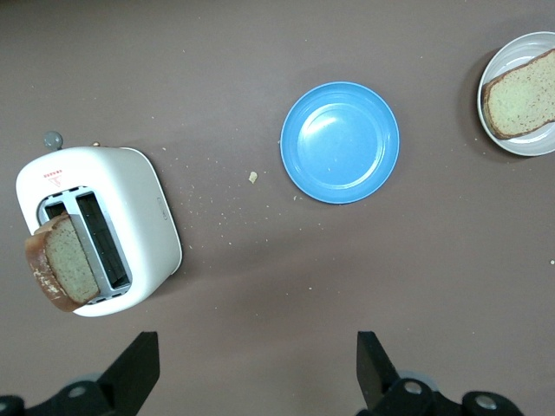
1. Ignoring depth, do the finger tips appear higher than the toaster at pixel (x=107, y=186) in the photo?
No.
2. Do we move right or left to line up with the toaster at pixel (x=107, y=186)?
Looks like left.
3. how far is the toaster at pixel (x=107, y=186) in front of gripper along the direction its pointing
261 millimeters or so.
